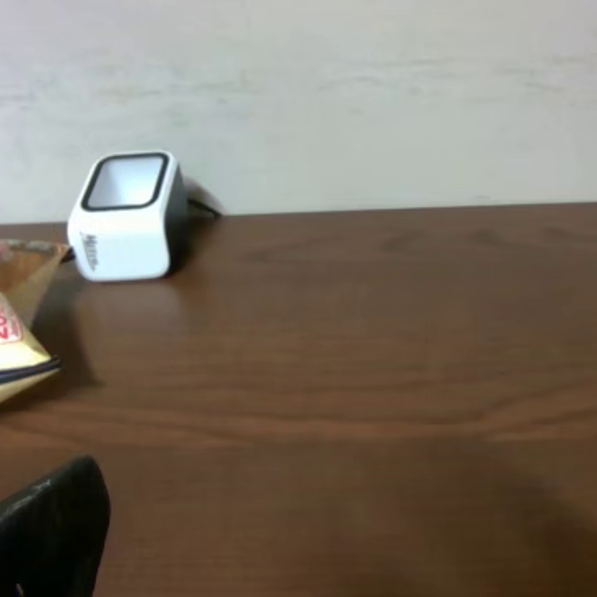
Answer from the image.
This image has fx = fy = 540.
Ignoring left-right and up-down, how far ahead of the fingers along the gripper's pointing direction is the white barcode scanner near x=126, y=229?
Close to 0.378 m.

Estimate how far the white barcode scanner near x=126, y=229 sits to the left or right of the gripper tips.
0.213 m left or so.

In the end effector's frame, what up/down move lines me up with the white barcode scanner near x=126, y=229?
It's 0.071 m down in the gripper's frame.

